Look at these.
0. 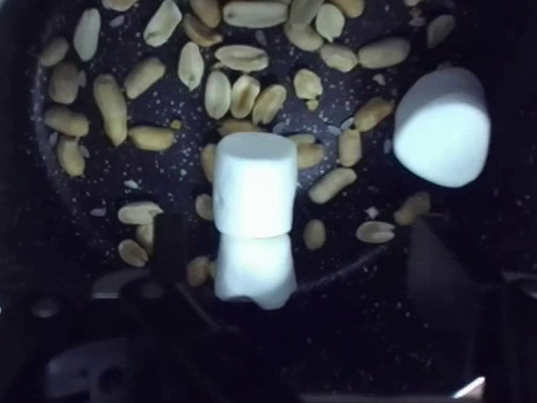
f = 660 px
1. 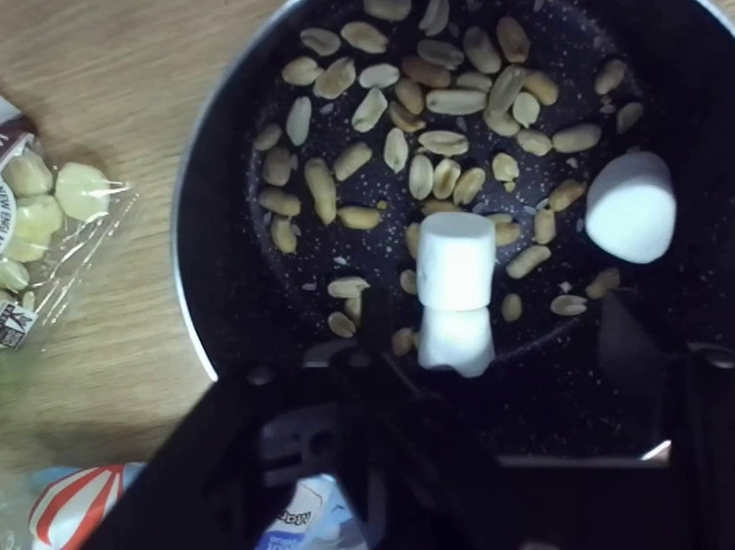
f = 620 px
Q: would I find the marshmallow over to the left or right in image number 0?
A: right
